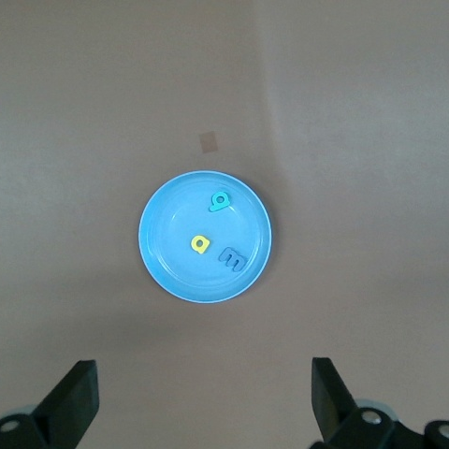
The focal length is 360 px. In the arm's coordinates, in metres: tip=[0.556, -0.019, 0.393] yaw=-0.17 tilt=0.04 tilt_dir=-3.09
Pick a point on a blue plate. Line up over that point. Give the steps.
Blue plate: pixel (204, 226)
Where the gripper would land: (231, 244)
Offset right in the picture ≈ -0.041 m
Offset up in the picture ≈ 0.027 m
Picture right, in the arm's axes = (cos(yaw), sin(yaw)) = (cos(-0.17), sin(-0.17)) = (0.986, -0.169)
Picture up, in the arm's axes = (-sin(yaw), cos(yaw)) = (0.169, 0.986)
Move = offset right × picture right + offset up × picture up = -0.041 × (0.986, -0.169) + 0.027 × (0.169, 0.986) = (-0.036, 0.034) m
Goal = tip + move = (0.556, -0.019) + (-0.036, 0.034) = (0.520, 0.015) m
Distance to move = √((-0.036)² + 0.034²) = 0.050 m
Lined up before moving (within 0.02 m)? 0.050 ≥ 0.02, so no
